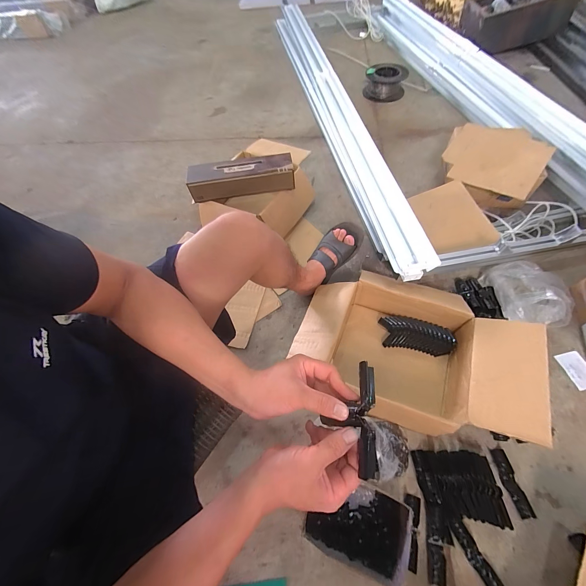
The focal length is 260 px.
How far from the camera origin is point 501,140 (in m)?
1.05

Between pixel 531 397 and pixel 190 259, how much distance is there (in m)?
0.73

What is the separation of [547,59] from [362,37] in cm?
129.3

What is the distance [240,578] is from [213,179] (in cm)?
110.0

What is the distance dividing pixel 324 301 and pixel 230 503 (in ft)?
1.75

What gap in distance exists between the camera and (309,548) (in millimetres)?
560

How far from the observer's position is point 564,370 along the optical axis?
2.365ft

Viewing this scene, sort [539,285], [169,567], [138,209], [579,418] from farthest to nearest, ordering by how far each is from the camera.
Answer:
[138,209] → [539,285] → [579,418] → [169,567]

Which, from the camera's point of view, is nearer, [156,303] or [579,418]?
[156,303]

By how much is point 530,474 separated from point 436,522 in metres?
0.26

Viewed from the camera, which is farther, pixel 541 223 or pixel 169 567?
pixel 541 223

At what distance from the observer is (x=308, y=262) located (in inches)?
31.53

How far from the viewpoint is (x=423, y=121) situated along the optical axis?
1.40 m

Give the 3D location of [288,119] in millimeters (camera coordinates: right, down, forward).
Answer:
(-24, -999, 1482)

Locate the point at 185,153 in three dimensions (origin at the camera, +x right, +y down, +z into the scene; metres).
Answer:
(-0.604, -0.783, 1.449)

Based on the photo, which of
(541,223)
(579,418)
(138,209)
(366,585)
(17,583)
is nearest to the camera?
(17,583)

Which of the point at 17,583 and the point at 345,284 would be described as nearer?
the point at 17,583

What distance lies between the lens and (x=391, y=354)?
0.76 meters

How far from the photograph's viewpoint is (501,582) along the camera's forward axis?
514mm

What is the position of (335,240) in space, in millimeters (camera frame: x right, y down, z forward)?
(128, -158, 772)

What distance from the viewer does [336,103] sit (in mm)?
1237

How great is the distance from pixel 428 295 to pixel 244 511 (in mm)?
670

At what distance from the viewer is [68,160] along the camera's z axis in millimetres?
1608
